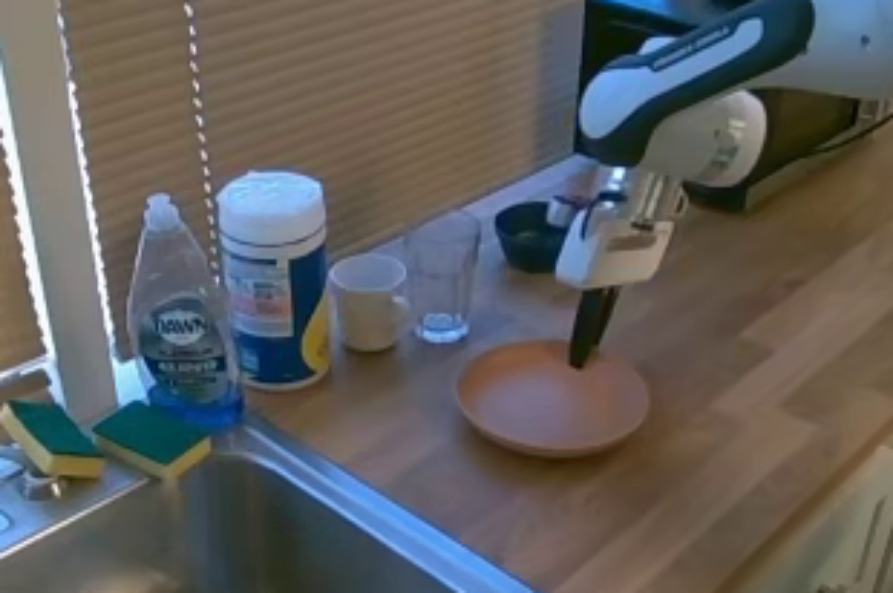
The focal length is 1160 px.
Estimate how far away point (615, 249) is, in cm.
115.6
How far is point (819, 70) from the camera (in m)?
0.881
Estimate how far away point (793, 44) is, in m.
0.876
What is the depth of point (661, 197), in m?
1.148
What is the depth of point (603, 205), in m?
1.132
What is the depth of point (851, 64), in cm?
86.6
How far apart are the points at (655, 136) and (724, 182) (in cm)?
11.1
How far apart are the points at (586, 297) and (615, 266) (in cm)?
5.0
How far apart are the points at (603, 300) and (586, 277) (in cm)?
8.6
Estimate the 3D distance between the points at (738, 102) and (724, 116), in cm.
2.5
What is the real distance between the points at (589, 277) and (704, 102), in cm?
23.0
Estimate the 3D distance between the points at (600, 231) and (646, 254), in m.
0.142
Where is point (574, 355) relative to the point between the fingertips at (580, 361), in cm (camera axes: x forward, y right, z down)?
-0.7, -0.7, -0.6
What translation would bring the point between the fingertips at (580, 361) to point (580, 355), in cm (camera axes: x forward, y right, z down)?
-1.2, -0.2, -0.7
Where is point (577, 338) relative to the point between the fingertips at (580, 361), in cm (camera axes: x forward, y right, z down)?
-1.5, -0.6, -2.5
